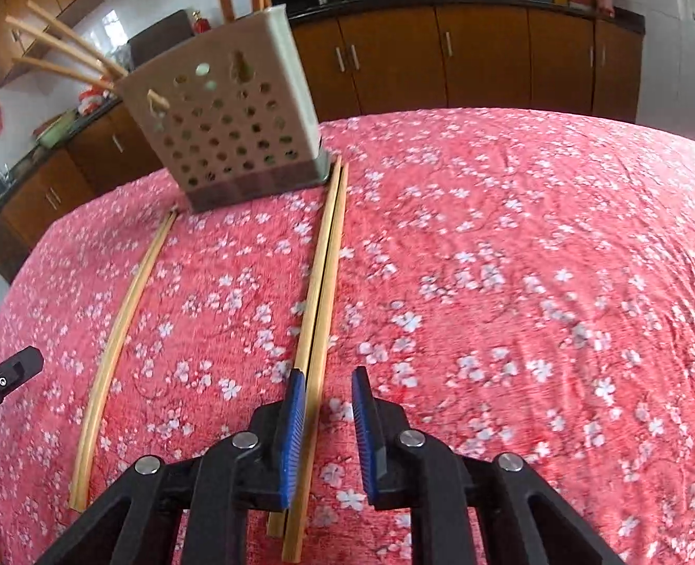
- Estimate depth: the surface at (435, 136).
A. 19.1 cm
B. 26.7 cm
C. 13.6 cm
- B. 26.7 cm
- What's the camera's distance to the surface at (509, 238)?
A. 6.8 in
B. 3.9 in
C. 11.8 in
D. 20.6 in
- A. 6.8 in
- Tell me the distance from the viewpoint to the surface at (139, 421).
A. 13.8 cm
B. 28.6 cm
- A. 13.8 cm
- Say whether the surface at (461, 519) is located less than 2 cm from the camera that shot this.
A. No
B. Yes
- A. No
